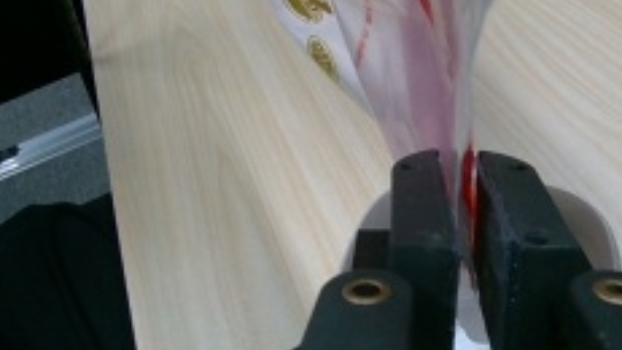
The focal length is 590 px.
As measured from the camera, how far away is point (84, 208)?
50.1 cm

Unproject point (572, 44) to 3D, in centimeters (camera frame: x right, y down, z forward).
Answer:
(16.0, -8.1, 33.8)

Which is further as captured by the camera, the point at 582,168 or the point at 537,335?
the point at 582,168

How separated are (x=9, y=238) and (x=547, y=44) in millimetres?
421

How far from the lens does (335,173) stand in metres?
0.329

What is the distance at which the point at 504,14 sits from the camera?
0.373 meters

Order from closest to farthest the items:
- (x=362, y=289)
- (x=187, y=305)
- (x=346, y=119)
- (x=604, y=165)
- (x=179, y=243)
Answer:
(x=362, y=289) < (x=604, y=165) < (x=187, y=305) < (x=179, y=243) < (x=346, y=119)

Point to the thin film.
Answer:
(469, 246)

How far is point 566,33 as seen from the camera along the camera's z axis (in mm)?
345

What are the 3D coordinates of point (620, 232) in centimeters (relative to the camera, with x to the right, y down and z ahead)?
(14.3, 2.7, 25.3)

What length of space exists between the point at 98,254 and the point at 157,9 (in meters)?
0.199

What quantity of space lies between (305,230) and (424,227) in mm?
230

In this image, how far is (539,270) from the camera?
0.073 meters

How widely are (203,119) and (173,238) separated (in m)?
0.091

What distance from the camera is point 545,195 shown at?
88 millimetres

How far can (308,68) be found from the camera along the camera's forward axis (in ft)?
1.295

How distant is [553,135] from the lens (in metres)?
0.299

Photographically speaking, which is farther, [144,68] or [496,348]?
[144,68]
